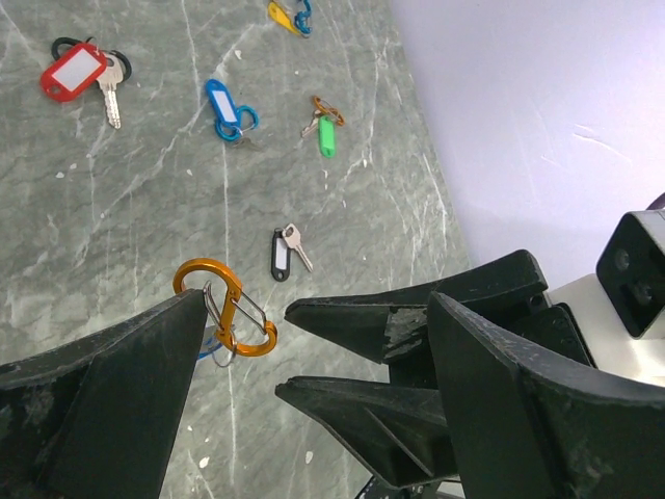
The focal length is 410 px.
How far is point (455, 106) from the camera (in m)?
0.676
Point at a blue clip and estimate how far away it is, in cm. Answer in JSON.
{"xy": [230, 114], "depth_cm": 36.1}
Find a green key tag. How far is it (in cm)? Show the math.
Location: (326, 127)
Edges: (327, 116), (327, 157)
Size in the image = 157 - 116 = 41 px
Physical size ≈ 4.8 cm
Depth = focal length · physical size / size in the image = 410 · 4.8 / 41 = 48.0 cm
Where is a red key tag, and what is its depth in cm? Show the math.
Location: (75, 72)
Edges: (48, 95), (98, 50)
Size in the image = √((98 - 48)² + (95 - 50)²) = 67 px
Physical size ≈ 4.7 cm
Depth = focal length · physical size / size in the image = 410 · 4.7 / 67 = 28.8 cm
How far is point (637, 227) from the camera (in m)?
0.163
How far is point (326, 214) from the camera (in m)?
0.445
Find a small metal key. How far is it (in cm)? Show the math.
Location: (111, 77)
Edges: (107, 117), (111, 54)
Size in the image = √((111 - 107)² + (117 - 54)²) = 63 px
Physical size ≈ 4.7 cm
Depth = focal length · physical size / size in the image = 410 · 4.7 / 63 = 30.6 cm
